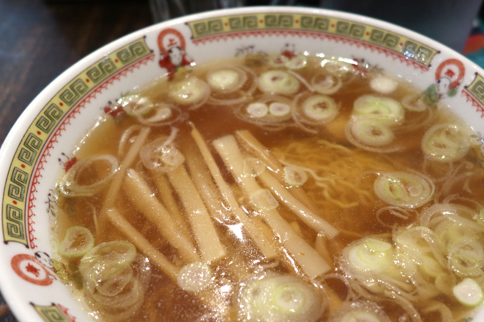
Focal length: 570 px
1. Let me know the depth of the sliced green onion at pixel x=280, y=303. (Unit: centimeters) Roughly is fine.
About 19 cm.
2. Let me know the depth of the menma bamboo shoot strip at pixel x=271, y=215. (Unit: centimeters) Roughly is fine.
About 21 cm.
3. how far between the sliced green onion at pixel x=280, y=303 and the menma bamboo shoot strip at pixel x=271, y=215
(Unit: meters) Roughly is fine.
Approximately 0.04 m.
